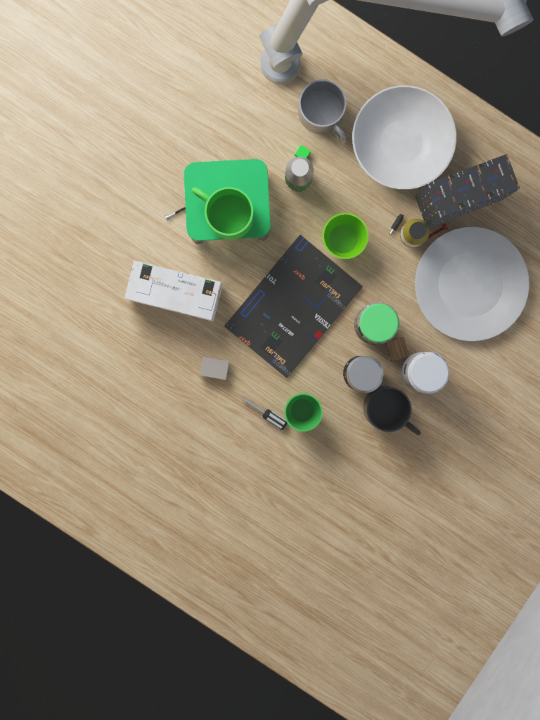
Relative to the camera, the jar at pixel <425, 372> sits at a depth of 250 centimeters.
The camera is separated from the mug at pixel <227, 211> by 253 centimeters.
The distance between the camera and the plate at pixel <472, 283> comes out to 264 centimeters.
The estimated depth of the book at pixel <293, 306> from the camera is 263 centimeters.
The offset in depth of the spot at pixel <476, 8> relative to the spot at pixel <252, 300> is -44 centimeters.
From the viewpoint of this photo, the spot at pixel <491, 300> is 264 centimeters away.
